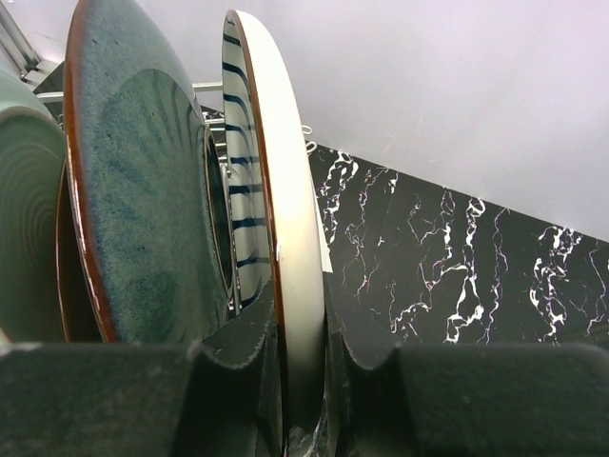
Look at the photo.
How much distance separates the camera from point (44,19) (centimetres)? Somewhere near 56.2 centimetres.
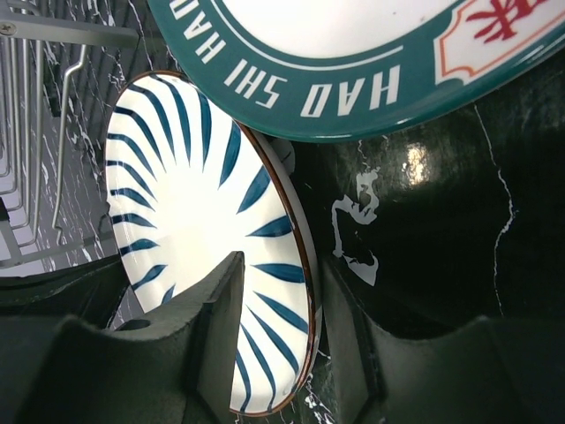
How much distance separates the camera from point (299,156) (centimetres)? Somewhere near 14.7 centimetres.
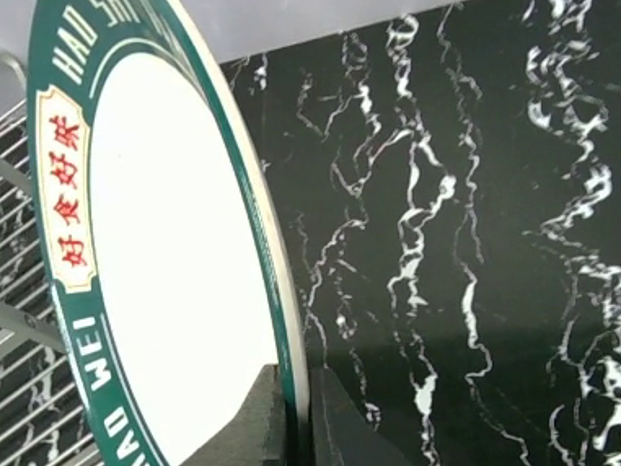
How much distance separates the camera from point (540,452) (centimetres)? Somewhere near 38.6 centimetres.
